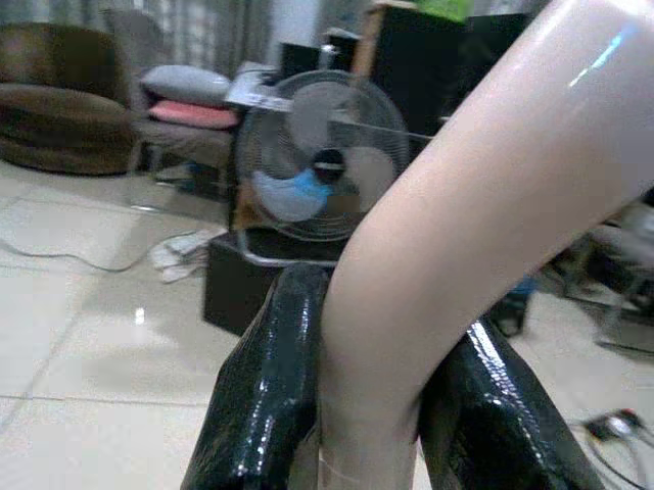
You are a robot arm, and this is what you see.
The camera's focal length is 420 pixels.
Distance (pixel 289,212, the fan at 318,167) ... 14 cm
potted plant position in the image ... not in the image
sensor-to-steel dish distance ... no steel dish visible
